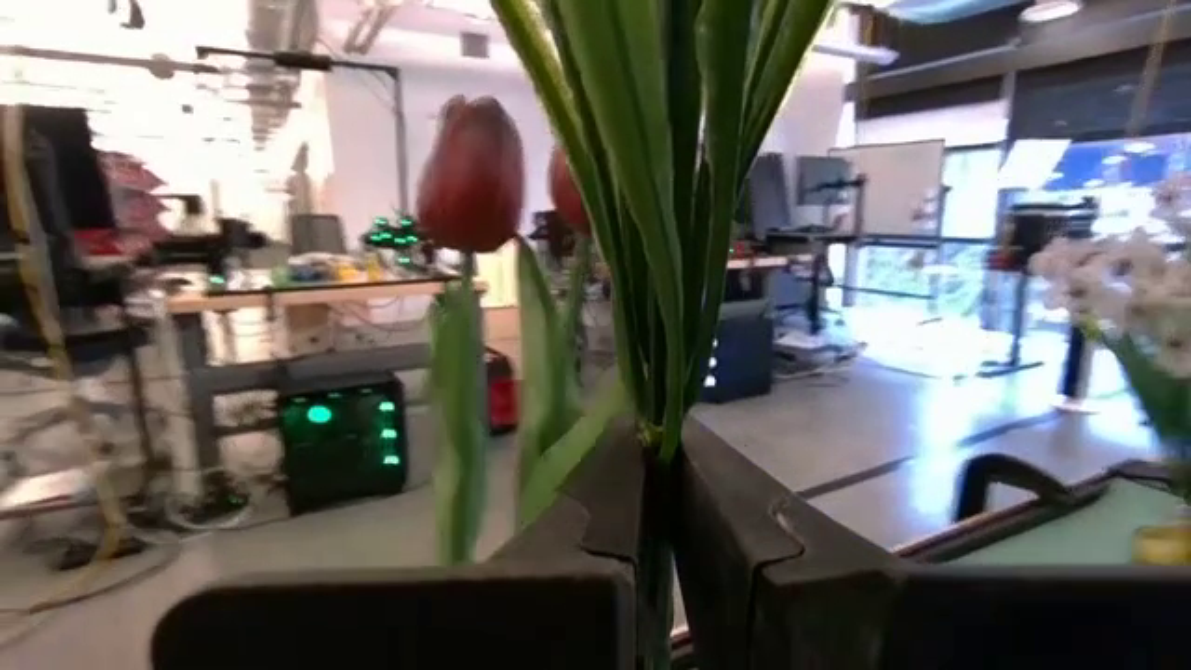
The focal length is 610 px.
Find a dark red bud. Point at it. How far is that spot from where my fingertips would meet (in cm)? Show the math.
Where the fingertips would meet: at (657, 446), depth ≈ 11.0 cm
Dark red bud: at (471, 172), depth ≈ 17.4 cm
Ahead = object depth - fingertip depth = 17.4 - 11.0 = 6.4 cm
Right of the fingertips ≈ -4.8 cm
Down from the fingertips ≈ -6.8 cm
Distance = sqrt(ahead^2 + right^2 + down^2) = sqrt(6.4^2 + (-4.8)^2 + (-6.8)^2) = 10.5 cm
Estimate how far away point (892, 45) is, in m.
4.447
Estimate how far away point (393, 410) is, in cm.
260.8
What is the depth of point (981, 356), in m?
4.041
